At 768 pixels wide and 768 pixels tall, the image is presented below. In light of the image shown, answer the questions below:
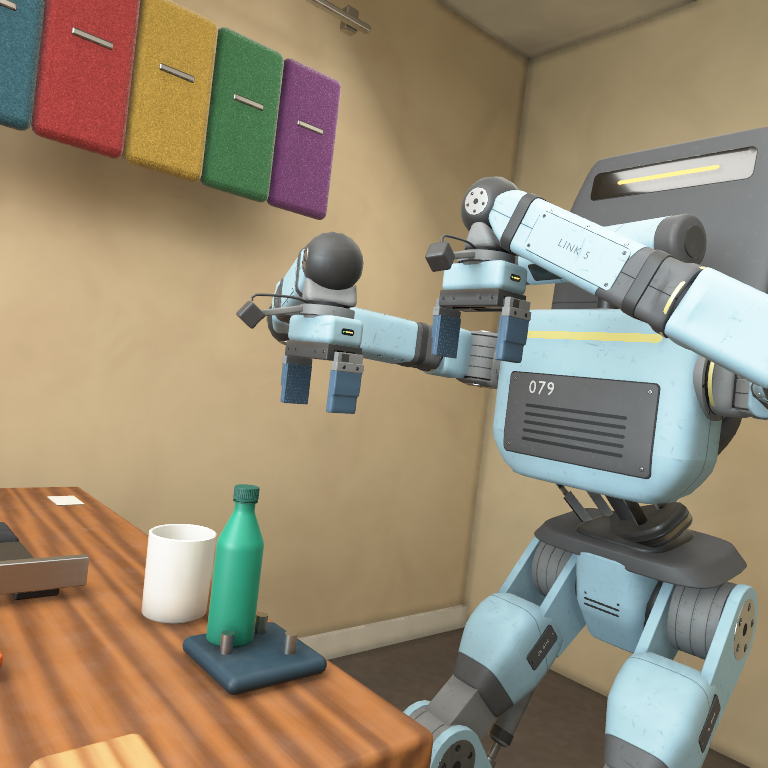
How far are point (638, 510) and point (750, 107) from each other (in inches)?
72.62

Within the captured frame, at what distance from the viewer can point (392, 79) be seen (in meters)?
2.577

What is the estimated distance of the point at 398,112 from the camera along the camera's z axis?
2.611 meters

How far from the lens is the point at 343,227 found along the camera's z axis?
2485 millimetres

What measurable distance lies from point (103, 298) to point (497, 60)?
81.66 inches

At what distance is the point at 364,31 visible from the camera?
220.1 centimetres

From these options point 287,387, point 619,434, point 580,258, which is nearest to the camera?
point 580,258

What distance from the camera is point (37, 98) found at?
158.2 cm

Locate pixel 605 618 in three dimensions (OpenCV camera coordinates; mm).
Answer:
(418, 442, 1234)

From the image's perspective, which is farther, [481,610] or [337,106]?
[337,106]

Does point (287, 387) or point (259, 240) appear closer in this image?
point (287, 387)

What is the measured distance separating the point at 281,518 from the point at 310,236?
3.418 ft

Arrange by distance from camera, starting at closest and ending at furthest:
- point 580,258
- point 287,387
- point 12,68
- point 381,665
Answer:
point 580,258 → point 287,387 → point 12,68 → point 381,665

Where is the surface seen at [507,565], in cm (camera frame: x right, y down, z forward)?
(55.7, 81.8, 294.8)

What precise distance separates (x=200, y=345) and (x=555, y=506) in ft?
5.289

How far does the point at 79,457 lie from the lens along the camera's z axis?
1.937 metres

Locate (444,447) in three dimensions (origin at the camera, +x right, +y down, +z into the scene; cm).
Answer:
(27.2, 28.6, 294.6)

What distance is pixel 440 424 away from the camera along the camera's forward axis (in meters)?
2.917

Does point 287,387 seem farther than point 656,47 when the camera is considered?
No

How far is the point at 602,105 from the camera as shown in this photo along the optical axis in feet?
9.094

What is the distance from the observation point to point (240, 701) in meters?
0.740

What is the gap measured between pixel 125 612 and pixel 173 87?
1.423 m

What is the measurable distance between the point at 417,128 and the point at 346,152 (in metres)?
0.395
